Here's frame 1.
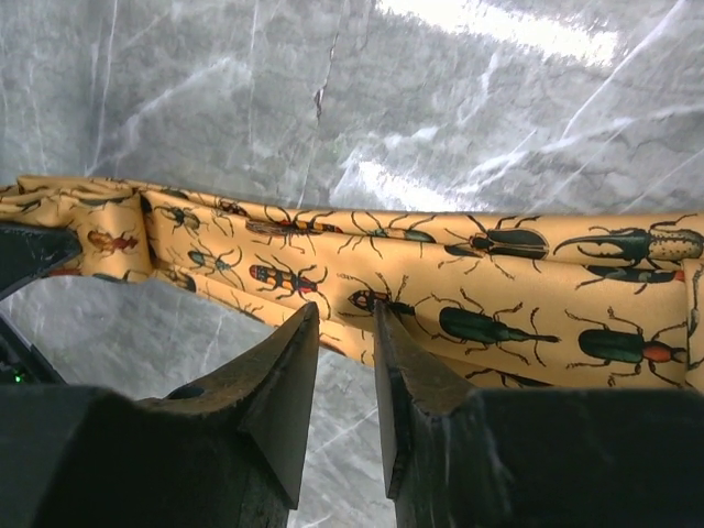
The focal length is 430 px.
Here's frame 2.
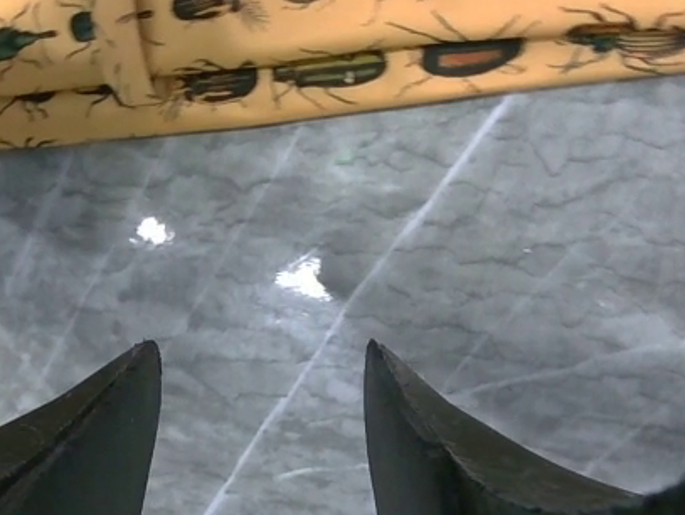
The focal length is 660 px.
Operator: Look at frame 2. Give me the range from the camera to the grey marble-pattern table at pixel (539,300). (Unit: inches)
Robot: 6.7
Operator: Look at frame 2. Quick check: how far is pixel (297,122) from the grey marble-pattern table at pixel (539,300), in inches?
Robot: 3.1
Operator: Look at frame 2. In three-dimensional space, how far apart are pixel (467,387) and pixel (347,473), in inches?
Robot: 1.8
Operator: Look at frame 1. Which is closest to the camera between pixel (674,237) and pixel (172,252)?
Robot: pixel (674,237)
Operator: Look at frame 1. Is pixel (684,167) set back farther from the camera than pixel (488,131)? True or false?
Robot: False.
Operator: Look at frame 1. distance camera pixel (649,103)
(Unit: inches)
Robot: 3.8
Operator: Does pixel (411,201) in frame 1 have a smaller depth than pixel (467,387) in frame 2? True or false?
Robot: True.
